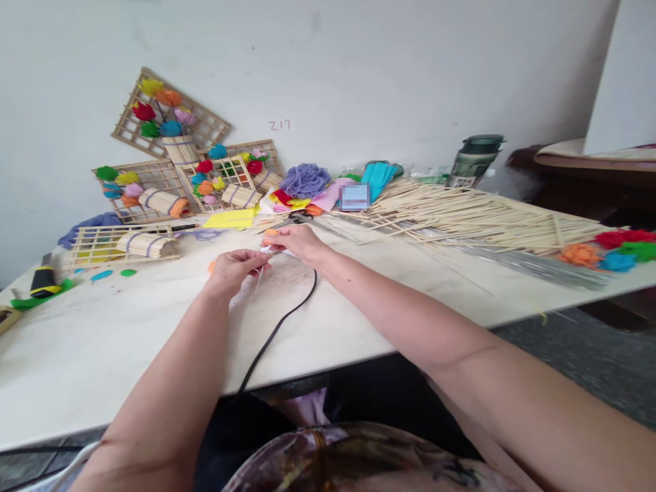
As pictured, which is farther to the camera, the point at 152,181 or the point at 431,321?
the point at 152,181

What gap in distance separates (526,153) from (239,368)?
1.368 m

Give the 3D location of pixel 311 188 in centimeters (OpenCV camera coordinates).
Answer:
(-4.7, -20.4, 56.9)

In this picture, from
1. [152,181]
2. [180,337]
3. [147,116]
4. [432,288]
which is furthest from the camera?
[152,181]

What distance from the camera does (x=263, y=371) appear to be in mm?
245

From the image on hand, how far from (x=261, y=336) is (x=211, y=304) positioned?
0.293 feet

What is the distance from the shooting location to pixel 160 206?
0.535 m

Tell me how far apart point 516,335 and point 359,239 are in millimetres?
1101

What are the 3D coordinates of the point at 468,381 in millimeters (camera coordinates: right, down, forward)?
(119, 158, 217)

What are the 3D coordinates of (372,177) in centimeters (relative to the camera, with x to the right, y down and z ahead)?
(12.8, -27.7, 68.2)

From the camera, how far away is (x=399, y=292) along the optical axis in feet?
0.875

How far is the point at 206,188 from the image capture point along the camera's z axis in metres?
0.521

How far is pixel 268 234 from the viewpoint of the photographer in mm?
335

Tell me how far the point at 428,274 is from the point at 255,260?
284 millimetres

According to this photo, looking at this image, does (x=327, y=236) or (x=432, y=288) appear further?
(x=327, y=236)

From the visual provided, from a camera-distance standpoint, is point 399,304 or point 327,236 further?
point 327,236

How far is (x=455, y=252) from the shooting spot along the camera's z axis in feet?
1.449

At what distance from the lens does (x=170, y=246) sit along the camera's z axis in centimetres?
44.9

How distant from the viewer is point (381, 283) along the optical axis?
278mm

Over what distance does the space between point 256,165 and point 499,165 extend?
100.5 centimetres

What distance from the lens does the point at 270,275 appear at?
1.271ft

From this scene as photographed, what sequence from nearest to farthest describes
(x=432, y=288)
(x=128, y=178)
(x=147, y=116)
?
(x=432, y=288) → (x=147, y=116) → (x=128, y=178)

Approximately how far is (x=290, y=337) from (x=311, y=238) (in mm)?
180
